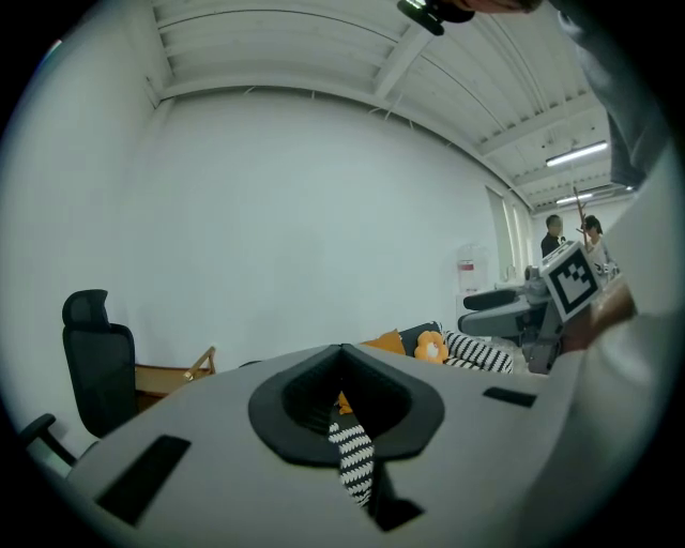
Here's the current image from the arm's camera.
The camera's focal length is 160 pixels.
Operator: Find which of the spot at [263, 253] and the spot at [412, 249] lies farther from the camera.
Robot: the spot at [412, 249]
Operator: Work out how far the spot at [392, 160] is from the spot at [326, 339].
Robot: 159.6 centimetres
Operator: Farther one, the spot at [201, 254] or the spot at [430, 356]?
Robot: the spot at [430, 356]
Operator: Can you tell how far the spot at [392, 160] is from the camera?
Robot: 128.3 centimetres
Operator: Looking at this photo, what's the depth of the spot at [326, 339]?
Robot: 100.7 centimetres
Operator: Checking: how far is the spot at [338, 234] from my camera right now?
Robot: 107.7 centimetres
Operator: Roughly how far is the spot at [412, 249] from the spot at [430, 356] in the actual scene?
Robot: 86.7 centimetres
